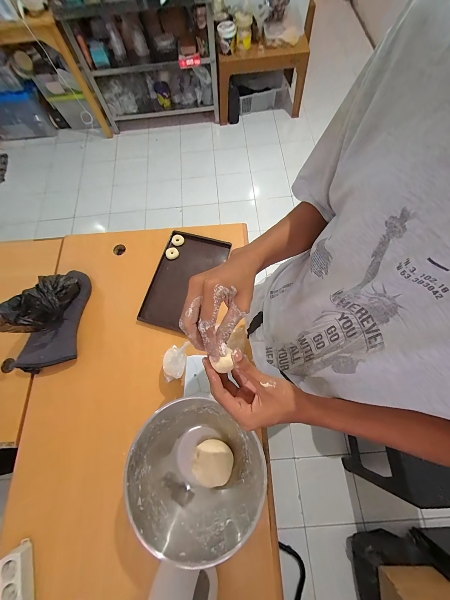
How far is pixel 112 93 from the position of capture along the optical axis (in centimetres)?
170.0

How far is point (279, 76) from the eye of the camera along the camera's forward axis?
76.75 inches

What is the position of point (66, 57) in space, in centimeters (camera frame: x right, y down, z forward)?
(-99.5, -152.6, 141.0)

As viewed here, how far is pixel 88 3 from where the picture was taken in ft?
4.251

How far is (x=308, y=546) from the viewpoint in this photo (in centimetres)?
108.2

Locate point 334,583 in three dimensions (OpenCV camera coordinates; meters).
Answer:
(0.507, 1.318, 1.042)

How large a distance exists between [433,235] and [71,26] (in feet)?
7.342

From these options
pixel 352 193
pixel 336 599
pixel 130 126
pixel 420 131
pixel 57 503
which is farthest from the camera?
pixel 130 126

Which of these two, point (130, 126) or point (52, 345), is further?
point (130, 126)

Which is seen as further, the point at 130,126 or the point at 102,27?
the point at 130,126

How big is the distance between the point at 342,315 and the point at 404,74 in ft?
0.745

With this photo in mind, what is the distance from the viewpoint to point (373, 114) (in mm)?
216

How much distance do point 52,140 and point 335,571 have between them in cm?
333.5

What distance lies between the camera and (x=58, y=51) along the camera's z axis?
4.548ft

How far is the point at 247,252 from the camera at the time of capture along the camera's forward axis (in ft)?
1.074

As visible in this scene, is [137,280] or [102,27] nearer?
[137,280]

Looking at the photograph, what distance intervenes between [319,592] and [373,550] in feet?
1.091

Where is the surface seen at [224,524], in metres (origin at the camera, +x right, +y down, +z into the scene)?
(-0.001, 0.436, 0.435)

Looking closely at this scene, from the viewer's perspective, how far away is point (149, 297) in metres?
0.785

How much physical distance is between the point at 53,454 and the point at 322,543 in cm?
128.9

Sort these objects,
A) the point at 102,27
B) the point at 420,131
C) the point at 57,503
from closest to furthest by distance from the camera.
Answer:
the point at 420,131 → the point at 57,503 → the point at 102,27

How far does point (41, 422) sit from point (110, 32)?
232.7cm

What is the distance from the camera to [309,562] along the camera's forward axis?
106.1 centimetres
